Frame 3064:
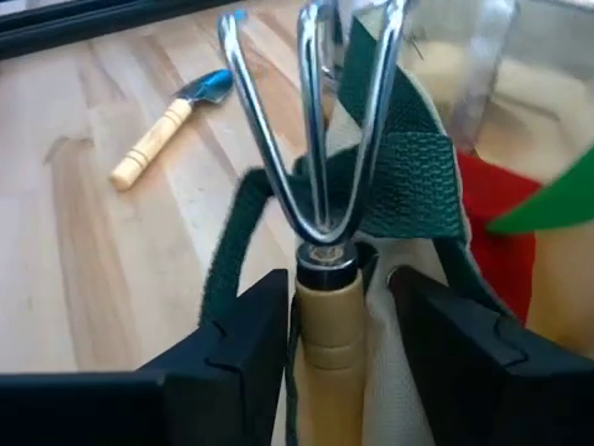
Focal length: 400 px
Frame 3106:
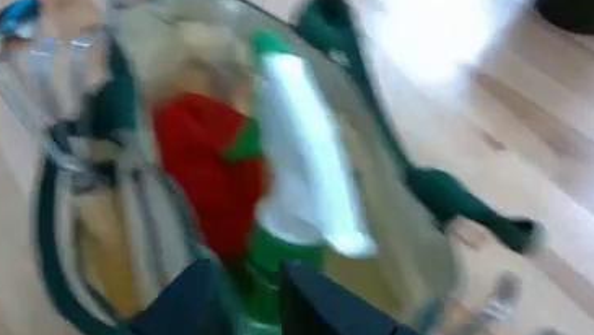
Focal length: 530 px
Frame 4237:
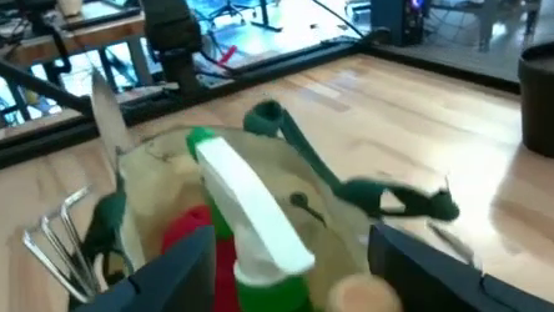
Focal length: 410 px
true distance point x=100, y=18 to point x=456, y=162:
159 centimeters
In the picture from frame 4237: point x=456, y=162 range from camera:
45 centimeters
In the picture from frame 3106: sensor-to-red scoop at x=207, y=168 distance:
25 centimeters
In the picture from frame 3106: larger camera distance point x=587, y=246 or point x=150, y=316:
point x=587, y=246
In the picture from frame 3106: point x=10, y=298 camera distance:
29 centimeters
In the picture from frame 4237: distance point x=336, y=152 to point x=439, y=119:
16 centimeters
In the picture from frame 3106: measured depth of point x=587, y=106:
45 centimeters
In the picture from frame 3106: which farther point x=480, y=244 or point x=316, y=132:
point x=480, y=244
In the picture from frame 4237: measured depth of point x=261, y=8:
479 centimeters
